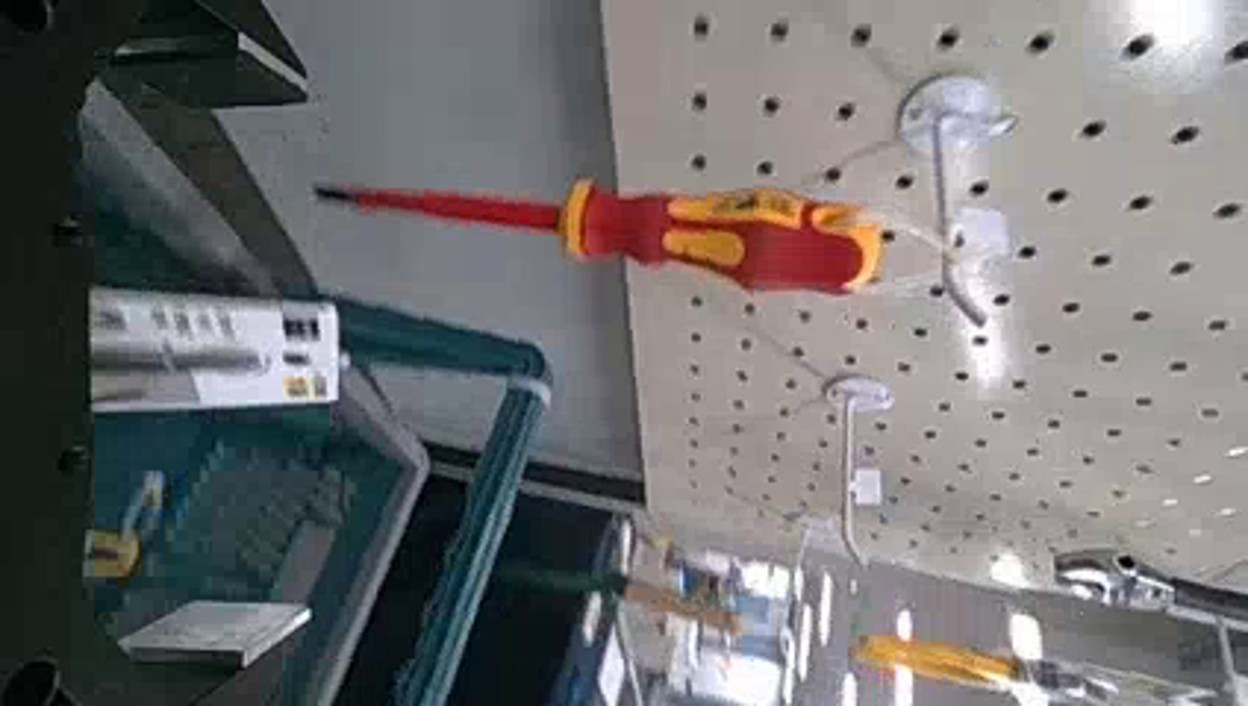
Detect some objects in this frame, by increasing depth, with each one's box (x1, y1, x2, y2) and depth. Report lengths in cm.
- red yellow screwdriver: [315, 179, 880, 294]; 19.3 cm
- white metal hook: [898, 76, 1015, 327]; 23.6 cm
- white pegboard: [603, 0, 1248, 582]; 32.9 cm
- white metal hook: [824, 377, 895, 565]; 37.2 cm
- teal plastic crate: [88, 209, 403, 703]; 38.4 cm
- yellow handled tool: [854, 635, 1024, 688]; 42.8 cm

